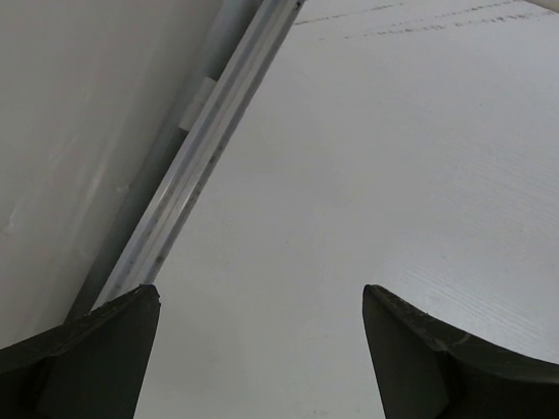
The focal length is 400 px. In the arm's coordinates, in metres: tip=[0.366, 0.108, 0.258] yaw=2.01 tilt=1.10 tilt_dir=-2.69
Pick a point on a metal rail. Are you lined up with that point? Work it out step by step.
Metal rail: at (199, 153)
Where the gripper would land if it went straight down: (278, 319)
Gap right in the image ~ -0.084 m
Gap up in the image ~ 0.180 m
Image right, in the arm's axes = (cos(yaw), sin(yaw)) = (cos(2.01), sin(2.01)) = (-0.425, 0.905)
Image up, in the arm's axes = (-sin(yaw), cos(yaw)) = (-0.905, -0.425)
Move = gap right * image right + gap up * image up = -0.084 * (-0.425, 0.905) + 0.180 * (-0.905, -0.425) = (-0.127, -0.153) m
New position = tip + move = (0.366, 0.108) + (-0.127, -0.153) = (0.239, -0.045) m
Length of the move = sqrt((-0.127)**2 + (-0.153)**2) = 0.199 m
Lined up (within 0.02 m)? 0.199 >= 0.02, so no
